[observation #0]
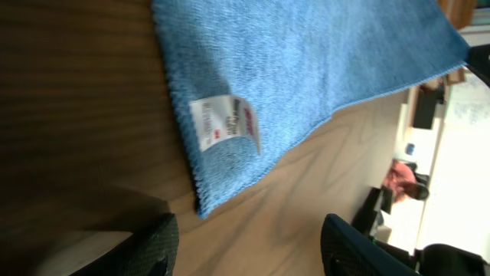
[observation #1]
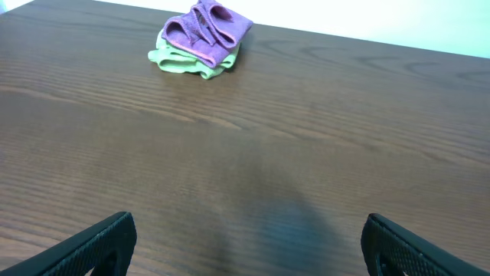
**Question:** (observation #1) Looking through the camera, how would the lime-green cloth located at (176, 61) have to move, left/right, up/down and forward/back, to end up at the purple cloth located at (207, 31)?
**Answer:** 49mm right / 39mm up / 15mm back

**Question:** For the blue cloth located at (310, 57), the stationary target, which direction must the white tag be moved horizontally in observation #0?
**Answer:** Right

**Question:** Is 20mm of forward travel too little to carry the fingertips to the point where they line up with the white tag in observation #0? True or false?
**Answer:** True

